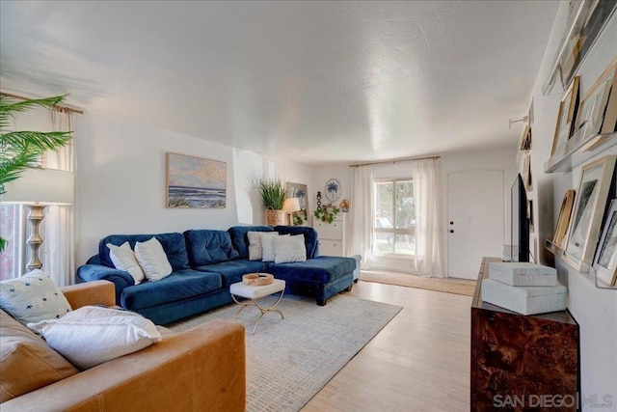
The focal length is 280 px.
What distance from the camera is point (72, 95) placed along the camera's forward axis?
8.41ft

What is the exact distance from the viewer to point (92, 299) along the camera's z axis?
2.11 meters

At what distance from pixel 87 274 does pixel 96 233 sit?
0.67 meters

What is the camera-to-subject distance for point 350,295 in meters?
4.00

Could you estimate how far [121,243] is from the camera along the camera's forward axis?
306 cm

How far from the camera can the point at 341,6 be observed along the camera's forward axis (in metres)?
1.42

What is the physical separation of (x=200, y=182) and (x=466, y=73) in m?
3.54

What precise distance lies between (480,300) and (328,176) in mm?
5292

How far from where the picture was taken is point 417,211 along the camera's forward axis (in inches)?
211

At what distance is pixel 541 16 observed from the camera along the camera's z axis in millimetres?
1504

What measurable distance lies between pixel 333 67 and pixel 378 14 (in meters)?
0.58

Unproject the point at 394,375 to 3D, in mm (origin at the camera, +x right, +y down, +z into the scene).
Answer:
(628, 1236, 2035)

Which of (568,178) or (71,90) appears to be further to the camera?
(71,90)

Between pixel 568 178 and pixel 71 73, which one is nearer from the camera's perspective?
pixel 568 178

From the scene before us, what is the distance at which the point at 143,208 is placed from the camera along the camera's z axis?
353 cm

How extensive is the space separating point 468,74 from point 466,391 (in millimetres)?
2264

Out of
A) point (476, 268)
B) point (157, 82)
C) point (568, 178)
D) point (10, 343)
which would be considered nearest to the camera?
point (10, 343)

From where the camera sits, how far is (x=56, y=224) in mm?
2730

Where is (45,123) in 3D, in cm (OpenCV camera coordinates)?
(-253, -79, 269)

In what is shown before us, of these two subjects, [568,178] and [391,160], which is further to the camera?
[391,160]

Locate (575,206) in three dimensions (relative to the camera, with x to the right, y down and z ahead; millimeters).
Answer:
(993, 4, 1041)

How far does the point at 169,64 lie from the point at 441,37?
1.83 m

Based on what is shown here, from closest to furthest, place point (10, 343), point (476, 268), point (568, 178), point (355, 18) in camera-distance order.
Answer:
point (10, 343)
point (568, 178)
point (355, 18)
point (476, 268)
